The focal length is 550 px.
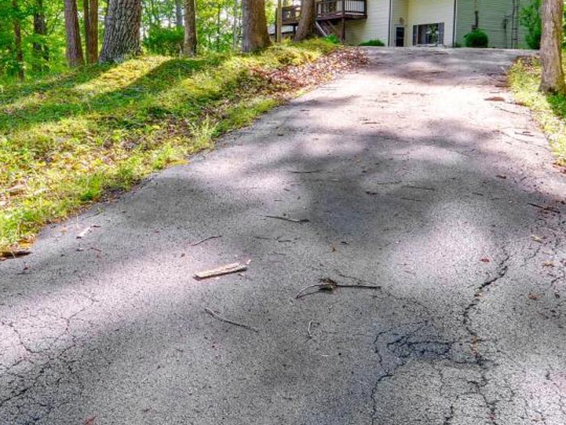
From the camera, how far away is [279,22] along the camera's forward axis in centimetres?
2536

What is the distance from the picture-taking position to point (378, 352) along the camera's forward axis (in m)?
2.91

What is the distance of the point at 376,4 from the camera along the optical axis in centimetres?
2782

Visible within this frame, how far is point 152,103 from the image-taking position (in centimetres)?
666

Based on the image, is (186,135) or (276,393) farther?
(186,135)

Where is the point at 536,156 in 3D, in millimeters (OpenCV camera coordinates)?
(2546, -697, 6400)

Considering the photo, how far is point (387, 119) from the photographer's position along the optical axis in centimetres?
737

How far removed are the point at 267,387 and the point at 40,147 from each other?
357 centimetres

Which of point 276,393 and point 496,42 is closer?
point 276,393

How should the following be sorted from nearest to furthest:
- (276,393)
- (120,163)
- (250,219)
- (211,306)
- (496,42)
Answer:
(276,393)
(211,306)
(250,219)
(120,163)
(496,42)

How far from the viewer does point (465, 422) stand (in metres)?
2.58

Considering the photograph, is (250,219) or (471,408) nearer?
(471,408)

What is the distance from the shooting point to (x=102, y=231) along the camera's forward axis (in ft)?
12.4

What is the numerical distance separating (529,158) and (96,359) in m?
5.15

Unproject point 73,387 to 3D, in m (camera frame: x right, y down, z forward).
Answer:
(-0.92, 0.72, 2.38)

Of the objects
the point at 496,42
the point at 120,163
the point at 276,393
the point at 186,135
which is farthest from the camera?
the point at 496,42

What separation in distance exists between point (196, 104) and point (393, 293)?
4625mm

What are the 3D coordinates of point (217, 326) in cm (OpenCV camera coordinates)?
(-38, 54, 292)

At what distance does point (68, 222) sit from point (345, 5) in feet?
87.9

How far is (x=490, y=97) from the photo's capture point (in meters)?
9.49

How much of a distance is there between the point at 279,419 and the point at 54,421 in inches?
34.7

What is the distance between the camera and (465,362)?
116 inches

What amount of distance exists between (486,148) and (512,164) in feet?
1.64
